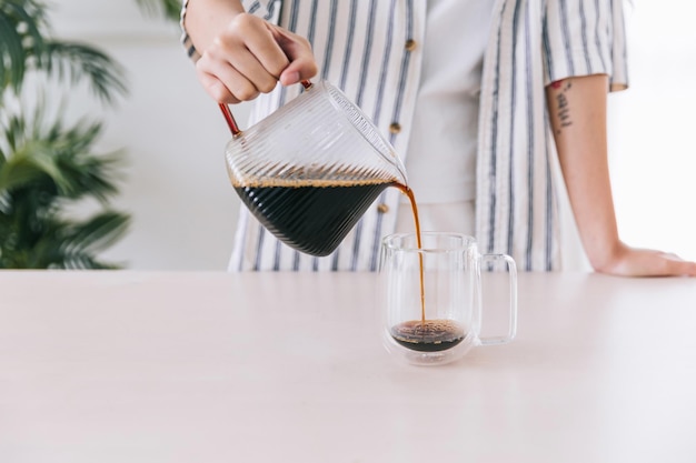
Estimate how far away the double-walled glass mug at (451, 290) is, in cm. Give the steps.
Opposite edges: (379, 297), (517, 296)
Physical size ~ 12.8 cm
Size in the image = sqrt((517 - 379)**2 + (297 - 296)**2) = 138 px
Focal length ~ 720 px
Distance from the camera = focal length * physical size / size in the image = 720 * 12.8 / 138 = 66.8 cm
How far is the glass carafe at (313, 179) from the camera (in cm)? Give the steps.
Opposite edges: (221, 105), (341, 243)
Physical size ~ 16.4 cm
Size in the image = sqrt((341 - 221)**2 + (243 - 105)**2) = 183 px
Distance from the camera = focal length * physical size / size in the image = 720 * 16.4 / 183 = 64.5 cm
